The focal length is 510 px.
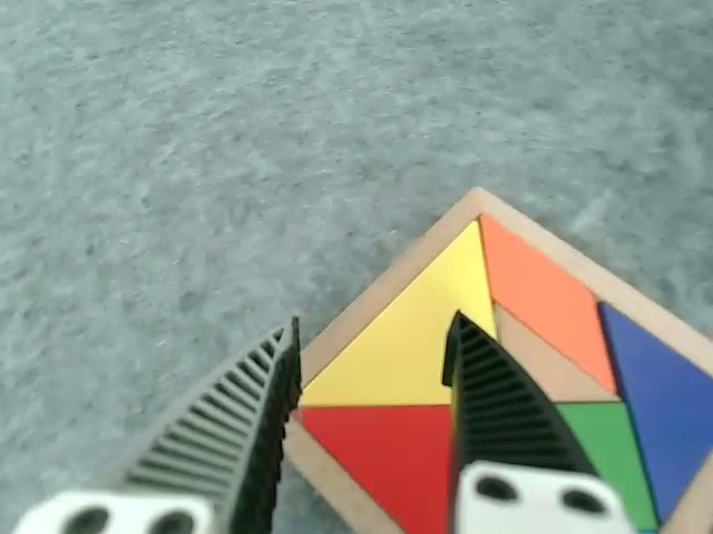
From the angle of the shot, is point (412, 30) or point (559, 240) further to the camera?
point (412, 30)

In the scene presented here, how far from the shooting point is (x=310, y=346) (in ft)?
0.524

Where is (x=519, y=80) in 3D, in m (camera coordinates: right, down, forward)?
(0.071, -0.074, 0.207)

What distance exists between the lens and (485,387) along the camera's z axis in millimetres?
101

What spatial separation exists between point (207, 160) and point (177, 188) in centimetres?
1.6

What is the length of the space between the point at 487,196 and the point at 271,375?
0.367 ft

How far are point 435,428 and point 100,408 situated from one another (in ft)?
0.332

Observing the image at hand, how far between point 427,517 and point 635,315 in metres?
0.089

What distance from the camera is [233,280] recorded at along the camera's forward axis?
17.5cm

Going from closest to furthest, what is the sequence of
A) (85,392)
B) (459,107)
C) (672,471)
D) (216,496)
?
(216,496), (672,471), (85,392), (459,107)

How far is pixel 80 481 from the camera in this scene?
0.481 feet

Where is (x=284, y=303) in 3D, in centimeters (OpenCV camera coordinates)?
(-2.1, 1.4, 17.1)

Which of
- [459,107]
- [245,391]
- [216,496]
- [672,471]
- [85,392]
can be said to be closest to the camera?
[216,496]

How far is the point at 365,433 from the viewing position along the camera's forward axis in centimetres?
14.6

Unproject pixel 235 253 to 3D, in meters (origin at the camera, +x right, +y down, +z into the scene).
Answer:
(-0.039, -0.003, 0.180)

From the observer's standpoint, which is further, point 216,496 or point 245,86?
point 245,86

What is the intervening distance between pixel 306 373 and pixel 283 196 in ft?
0.229

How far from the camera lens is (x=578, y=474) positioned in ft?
0.259

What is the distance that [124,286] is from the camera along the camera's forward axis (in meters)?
0.176

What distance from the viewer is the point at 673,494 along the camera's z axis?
0.444 ft

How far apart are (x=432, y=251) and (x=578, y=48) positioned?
117 millimetres

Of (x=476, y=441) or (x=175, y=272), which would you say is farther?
(x=175, y=272)

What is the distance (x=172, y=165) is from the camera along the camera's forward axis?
0.656ft
